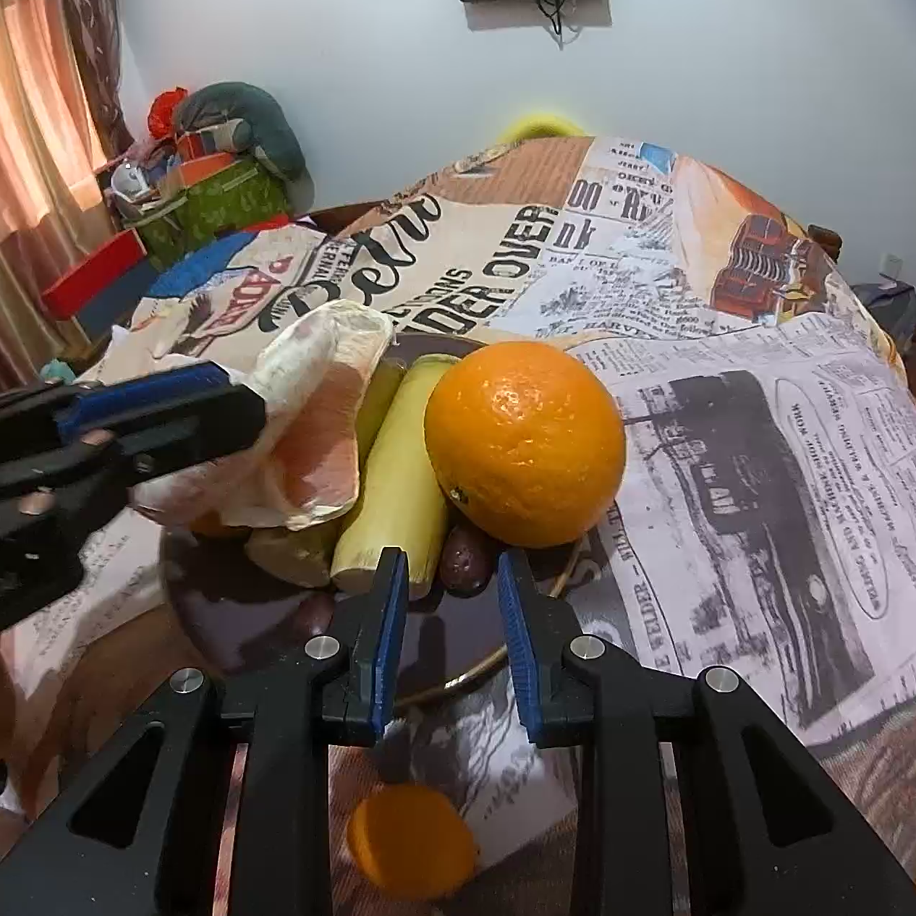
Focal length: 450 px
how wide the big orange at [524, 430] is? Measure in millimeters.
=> approximately 63 millimeters
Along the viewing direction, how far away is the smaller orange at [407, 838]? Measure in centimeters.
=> approximately 8.2 centimeters
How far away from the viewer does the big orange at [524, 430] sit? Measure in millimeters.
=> approximately 117 millimeters
